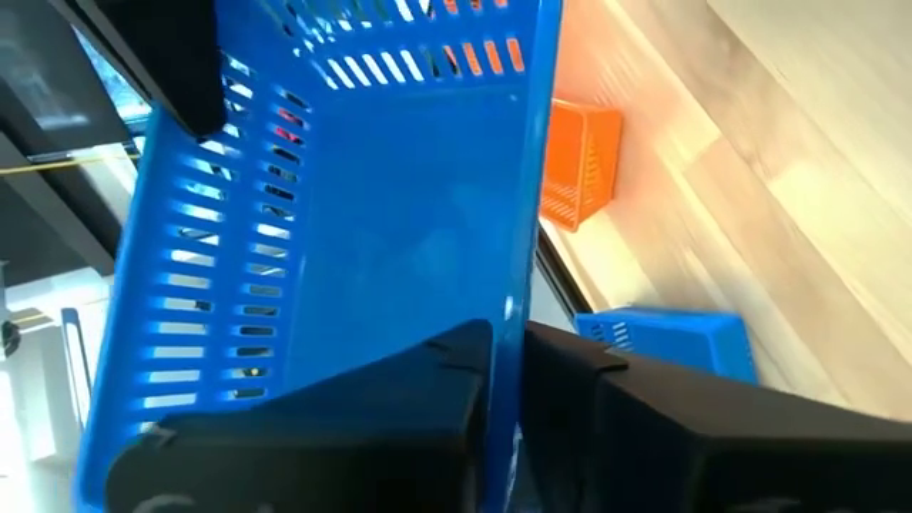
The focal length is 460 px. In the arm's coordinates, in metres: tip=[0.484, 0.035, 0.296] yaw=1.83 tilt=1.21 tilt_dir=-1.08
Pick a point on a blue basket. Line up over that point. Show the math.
Blue basket: at (331, 232)
Going straight down, the gripper lands: right of the picture
Gap right in the picture ≈ -0.115 m
Gap up in the picture ≈ -0.023 m
Picture right, in the arm's axes = (cos(yaw), sin(yaw)) = (cos(1.83), sin(1.83)) = (-0.256, 0.967)
Picture up, in the arm's axes = (-sin(yaw), cos(yaw)) = (-0.967, -0.256)
Move = gap right × picture right + gap up × picture up = -0.115 × (-0.256, 0.967) + (-0.023) × (-0.967, -0.256) = (0.052, -0.105) m
New position = tip + move = (0.484, 0.035) + (0.052, -0.105) = (0.536, -0.070) m
Length of the move = √(0.052² + (-0.105)²) = 0.117 m
Lined up already (within 0.02 m)? 0.117 ≥ 0.02, so no
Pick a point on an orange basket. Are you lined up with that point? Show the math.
Orange basket: at (593, 123)
Going straight down, the gripper lands: right of the picture
Gap right in the picture ≈ -0.253 m
Gap up in the picture ≈ -0.033 m
Picture right, in the arm's axes = (cos(yaw), sin(yaw)) = (cos(1.83), sin(1.83)) = (-0.256, 0.967)
Picture up, in the arm's axes = (-sin(yaw), cos(yaw)) = (-0.967, -0.256)
Move = gap right × picture right + gap up × picture up = -0.253 × (-0.256, 0.967) + (-0.033) × (-0.967, -0.256) = (0.097, -0.236) m
New position = tip + move = (0.484, 0.035) + (0.097, -0.236) = (0.581, -0.201) m
Length of the move = √(0.097² + (-0.236)²) = 0.255 m
Lined up (within 0.02 m)? 0.255 ≥ 0.02, so no
